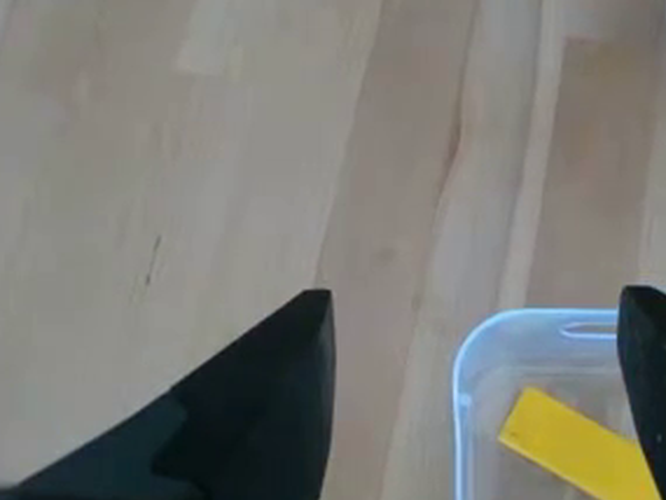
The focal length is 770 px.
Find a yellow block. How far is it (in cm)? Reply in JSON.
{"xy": [547, 431], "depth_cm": 30.8}
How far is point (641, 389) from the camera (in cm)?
9.9
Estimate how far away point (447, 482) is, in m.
0.31
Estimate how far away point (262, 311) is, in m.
0.34
